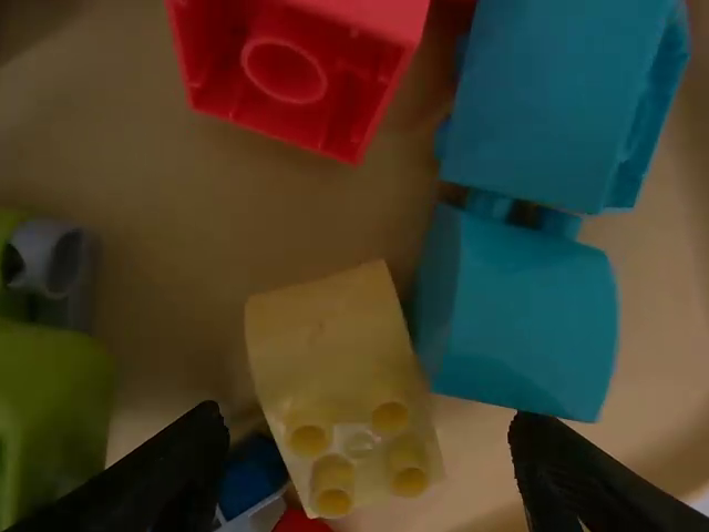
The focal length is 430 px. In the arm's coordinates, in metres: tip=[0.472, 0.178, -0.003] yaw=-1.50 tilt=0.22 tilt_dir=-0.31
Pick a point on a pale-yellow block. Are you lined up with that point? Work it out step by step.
Pale-yellow block: pixel (345, 382)
Where the gripper would land: (366, 427)
Gap right in the picture ≈ -0.005 m
Gap up in the picture ≈ 0.013 m
Picture right, in the arm's axes = (cos(yaw), sin(yaw)) = (cos(-1.50), sin(-1.50)) = (0.071, -0.997)
Picture up, in the arm's axes = (-sin(yaw), cos(yaw)) = (0.997, 0.071)
Move = gap right × picture right + gap up × picture up = -0.005 × (0.071, -0.997) + 0.013 × (0.997, 0.071) = (0.013, 0.006) m
Target = tip + move = (0.472, 0.178) + (0.013, 0.006) = (0.485, 0.184) m
Length of the move = √(0.013² + 0.006²) = 0.014 m
Lined up (within 0.02 m)? 0.014 < 0.02, so yes
